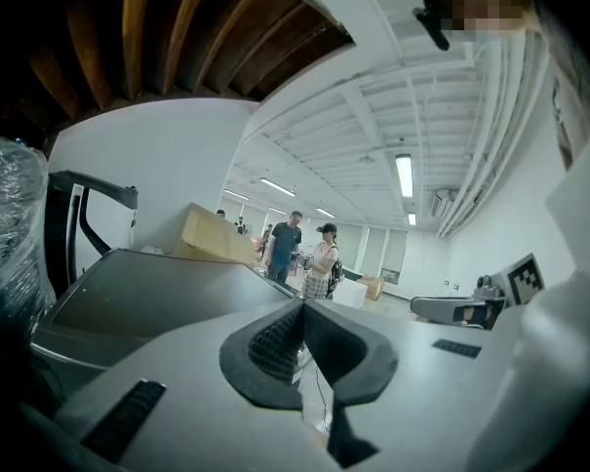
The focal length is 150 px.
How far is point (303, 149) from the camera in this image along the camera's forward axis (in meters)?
2.325

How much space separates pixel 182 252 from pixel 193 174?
2.821ft

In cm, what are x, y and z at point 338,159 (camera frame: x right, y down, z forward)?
(77.1, -135.4, 233.2)

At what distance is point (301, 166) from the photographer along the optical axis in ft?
9.283

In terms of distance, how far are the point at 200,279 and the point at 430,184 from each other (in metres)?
3.370

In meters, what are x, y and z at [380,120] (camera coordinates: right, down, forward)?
(0.981, -1.328, 1.250)

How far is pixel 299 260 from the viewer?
162.5cm

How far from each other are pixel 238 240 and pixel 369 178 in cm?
276.3

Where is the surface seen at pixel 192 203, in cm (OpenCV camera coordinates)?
(-97.3, -30.1, 121.7)

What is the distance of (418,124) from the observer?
90.5 cm

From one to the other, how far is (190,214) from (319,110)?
1761 mm

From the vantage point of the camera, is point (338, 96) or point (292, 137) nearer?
point (338, 96)

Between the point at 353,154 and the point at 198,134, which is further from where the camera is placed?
the point at 353,154

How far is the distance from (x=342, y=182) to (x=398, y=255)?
10.540 ft

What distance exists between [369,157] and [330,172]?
136.8 centimetres

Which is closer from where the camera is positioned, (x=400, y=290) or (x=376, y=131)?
(x=376, y=131)

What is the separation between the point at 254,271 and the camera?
0.639m

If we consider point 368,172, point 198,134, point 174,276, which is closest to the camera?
point 174,276

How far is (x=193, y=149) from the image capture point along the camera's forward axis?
107.7 cm

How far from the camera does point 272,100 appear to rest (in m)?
1.144

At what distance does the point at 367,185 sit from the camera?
2.929 metres

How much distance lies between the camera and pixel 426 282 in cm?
351.2

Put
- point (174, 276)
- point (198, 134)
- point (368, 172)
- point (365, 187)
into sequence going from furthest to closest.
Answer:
point (365, 187), point (368, 172), point (198, 134), point (174, 276)
